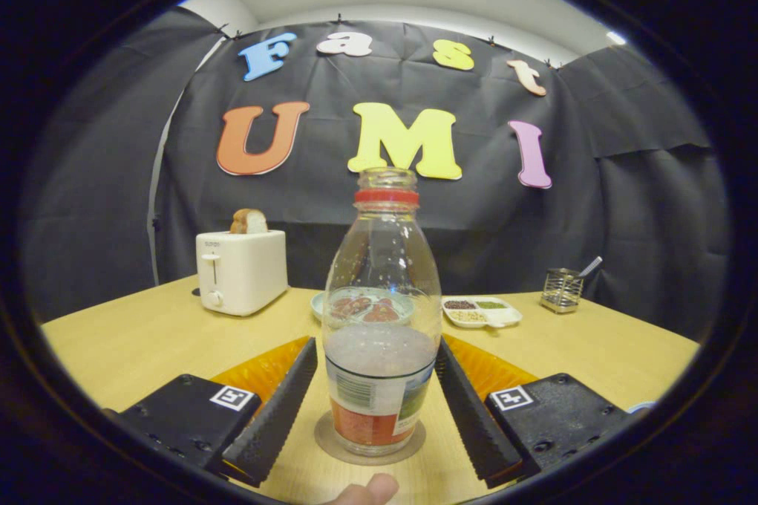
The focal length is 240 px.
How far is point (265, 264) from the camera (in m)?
0.448
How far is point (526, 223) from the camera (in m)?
0.705
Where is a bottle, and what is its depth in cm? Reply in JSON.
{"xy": [382, 292], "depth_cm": 10.5}
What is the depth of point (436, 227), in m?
0.678
